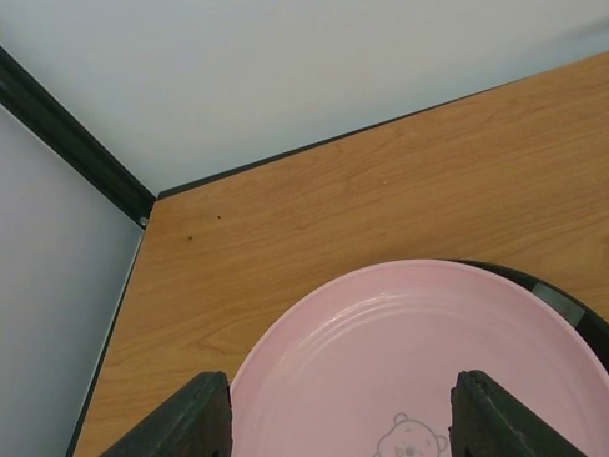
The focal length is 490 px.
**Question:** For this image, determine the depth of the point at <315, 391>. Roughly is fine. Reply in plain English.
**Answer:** 280 millimetres or so.

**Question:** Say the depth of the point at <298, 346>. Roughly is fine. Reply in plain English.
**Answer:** The camera is 290 millimetres from the point at <298, 346>.

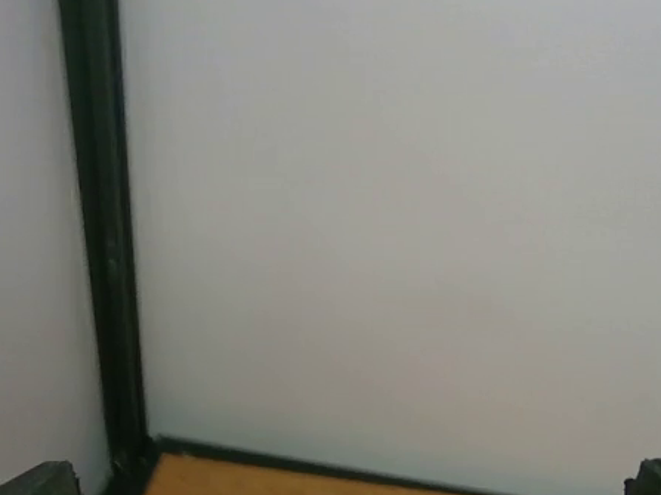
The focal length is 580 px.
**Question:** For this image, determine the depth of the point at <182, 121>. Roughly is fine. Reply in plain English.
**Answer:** 418 millimetres or so.

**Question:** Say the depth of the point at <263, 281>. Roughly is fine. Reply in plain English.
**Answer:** The camera is 468 millimetres from the point at <263, 281>.

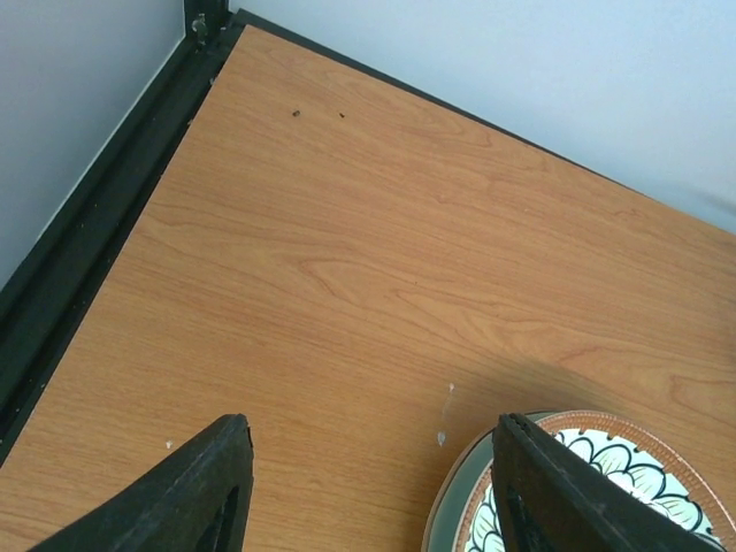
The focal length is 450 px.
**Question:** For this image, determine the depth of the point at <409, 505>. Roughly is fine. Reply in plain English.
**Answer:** 262 millimetres or so.

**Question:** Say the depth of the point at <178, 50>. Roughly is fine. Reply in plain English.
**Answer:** The camera is 401 millimetres from the point at <178, 50>.

